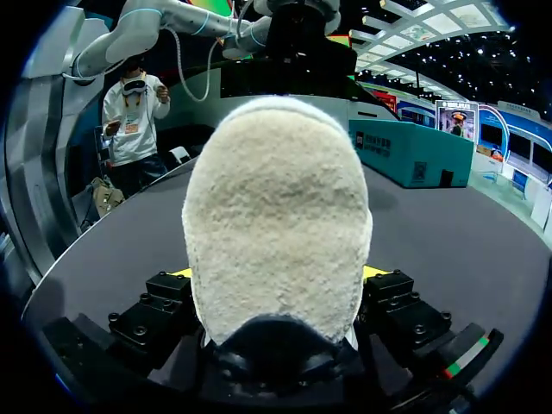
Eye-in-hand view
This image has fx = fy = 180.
[request] Measure the straight-line distance from point (x=142, y=203) to point (x=194, y=123). I need it in feet.
[reply] approx. 8.0 feet
[request] So how far away from us is point (x=194, y=123) in this picture, in feet?
[reply] approx. 7.4 feet
[request] From point (x=389, y=109), how far is point (x=388, y=210), in feet?
[reply] approx. 9.8 feet
[request] For this photo, is point (x=241, y=65) or point (x=142, y=203) closer to the camera?
[reply] point (x=142, y=203)
[request] What is the true 3D distance from point (x=420, y=161) to point (x=196, y=108), in feet?
[reply] approx. 8.9 feet
[request] Can you tell how far point (x=196, y=108) is from the camera, in feet?
[reply] approx. 7.2 feet
[request] Check whether the distance from the camera to point (x=420, y=161) exceeds 1.8 feet.
[reply] no
[request] Which has the larger distance to the camera, point (x=389, y=109) or point (x=388, y=210)?
[reply] point (x=389, y=109)
